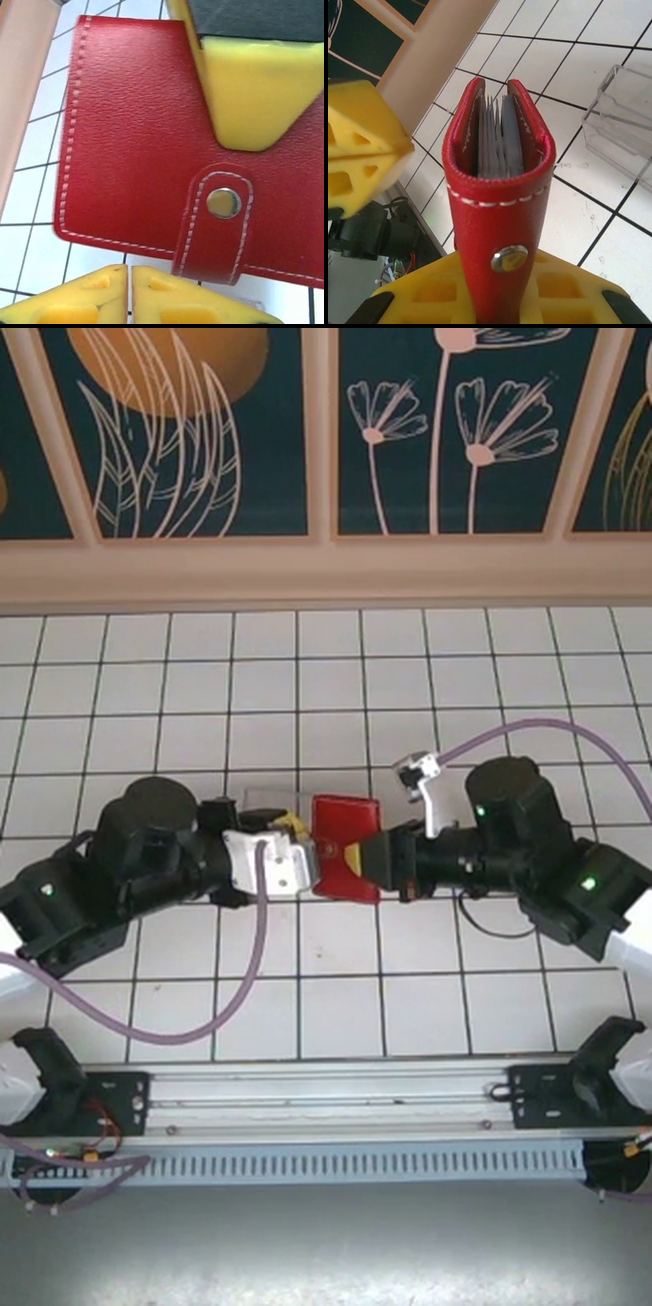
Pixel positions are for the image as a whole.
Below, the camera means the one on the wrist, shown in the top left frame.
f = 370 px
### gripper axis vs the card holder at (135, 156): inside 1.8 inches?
Yep.

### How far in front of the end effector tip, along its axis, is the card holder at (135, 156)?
Estimated 3.3 centimetres.

